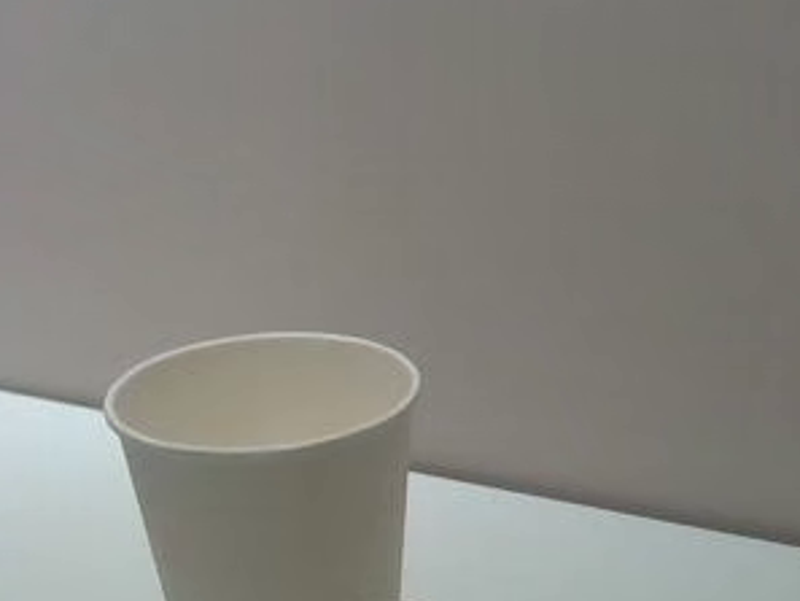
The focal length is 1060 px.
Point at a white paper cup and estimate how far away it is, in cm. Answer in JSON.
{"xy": [200, 416], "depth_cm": 33.5}
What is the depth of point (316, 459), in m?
0.28
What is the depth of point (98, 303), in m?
0.55
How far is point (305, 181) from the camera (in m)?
0.48
